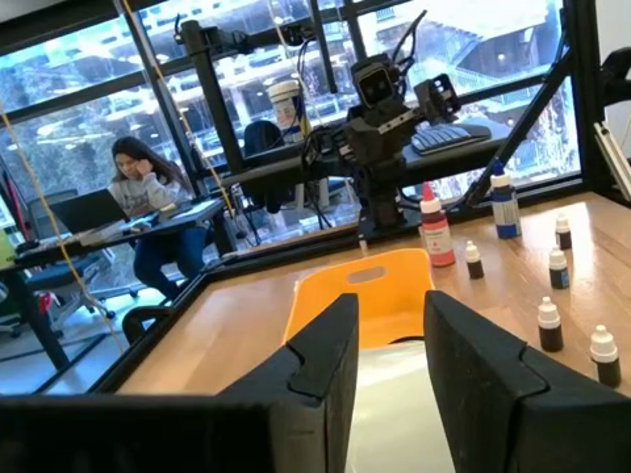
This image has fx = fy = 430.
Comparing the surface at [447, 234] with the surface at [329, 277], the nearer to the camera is the surface at [329, 277].
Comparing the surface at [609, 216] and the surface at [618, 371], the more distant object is the surface at [609, 216].
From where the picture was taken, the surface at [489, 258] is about 25 inches away.
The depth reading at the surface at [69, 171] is 138 inches.
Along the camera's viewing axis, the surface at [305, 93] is 63 inches out.
